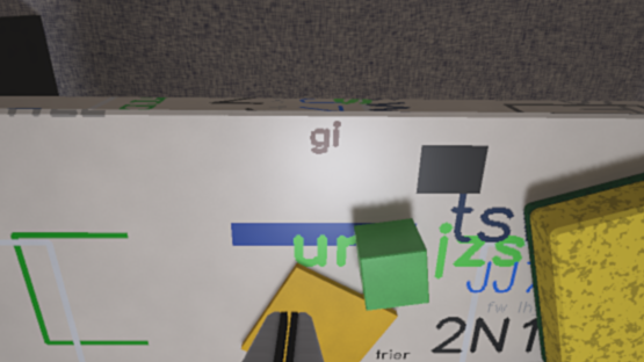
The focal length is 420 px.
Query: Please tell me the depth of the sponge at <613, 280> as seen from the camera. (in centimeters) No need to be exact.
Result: about 20 centimeters
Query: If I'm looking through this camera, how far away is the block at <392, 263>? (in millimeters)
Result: about 189 millimeters
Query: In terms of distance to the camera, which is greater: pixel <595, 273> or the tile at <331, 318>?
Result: the tile at <331, 318>
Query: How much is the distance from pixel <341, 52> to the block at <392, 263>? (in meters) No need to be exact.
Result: about 0.77 meters
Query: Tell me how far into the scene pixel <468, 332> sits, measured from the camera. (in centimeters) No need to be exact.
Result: about 25 centimeters
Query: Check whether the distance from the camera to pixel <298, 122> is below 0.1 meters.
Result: no
